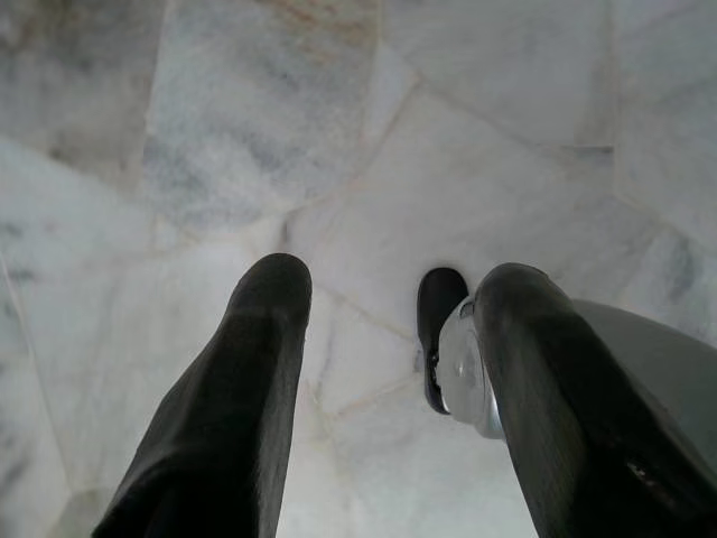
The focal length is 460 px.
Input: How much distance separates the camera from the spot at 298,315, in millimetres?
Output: about 87 millimetres
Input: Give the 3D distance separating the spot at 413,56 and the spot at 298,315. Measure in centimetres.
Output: about 63.8 centimetres
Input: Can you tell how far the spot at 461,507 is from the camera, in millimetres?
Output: about 645 millimetres
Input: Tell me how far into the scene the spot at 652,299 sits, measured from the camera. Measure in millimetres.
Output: about 627 millimetres
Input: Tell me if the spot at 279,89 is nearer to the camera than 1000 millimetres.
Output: yes
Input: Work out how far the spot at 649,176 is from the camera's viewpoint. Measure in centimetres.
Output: about 62.4 centimetres
